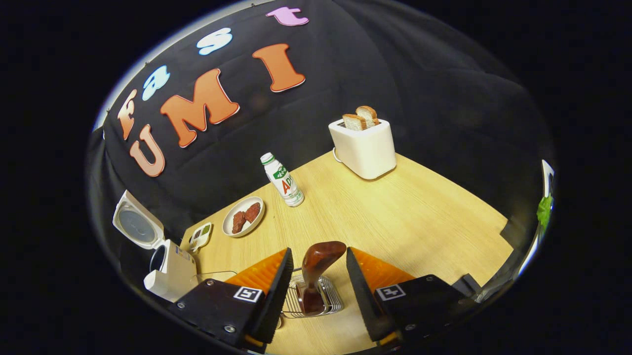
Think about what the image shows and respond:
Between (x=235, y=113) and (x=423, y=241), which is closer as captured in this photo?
(x=423, y=241)

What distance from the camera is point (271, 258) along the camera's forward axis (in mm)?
117

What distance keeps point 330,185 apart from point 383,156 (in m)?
0.202

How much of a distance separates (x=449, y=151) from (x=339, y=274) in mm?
823

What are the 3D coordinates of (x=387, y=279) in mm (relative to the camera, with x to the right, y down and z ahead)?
(46, 74, 78)

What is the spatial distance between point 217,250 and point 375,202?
1.845 feet

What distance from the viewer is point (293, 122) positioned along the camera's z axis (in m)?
0.692

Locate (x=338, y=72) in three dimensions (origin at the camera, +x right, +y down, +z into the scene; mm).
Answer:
(107, -609, 606)

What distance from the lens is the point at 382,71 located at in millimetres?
622

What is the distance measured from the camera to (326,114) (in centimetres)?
71.5

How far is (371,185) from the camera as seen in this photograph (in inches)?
17.05

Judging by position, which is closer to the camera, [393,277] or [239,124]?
[393,277]

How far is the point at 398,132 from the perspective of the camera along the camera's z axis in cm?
84.5

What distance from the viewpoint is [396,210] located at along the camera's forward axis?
32.2 cm

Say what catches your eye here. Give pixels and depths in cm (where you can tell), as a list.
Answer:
- small sauce dish (200,236): 55.0 cm
- wooden table (405,217): 29.5 cm
- white toaster (363,148): 38.2 cm
- white rice cooker (170,269)
- small bottle (284,180): 44.7 cm
- dark wooden spoon (316,275)

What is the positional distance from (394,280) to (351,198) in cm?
35.0

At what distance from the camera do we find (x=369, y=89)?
2.261 ft

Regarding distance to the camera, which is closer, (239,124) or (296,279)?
(296,279)
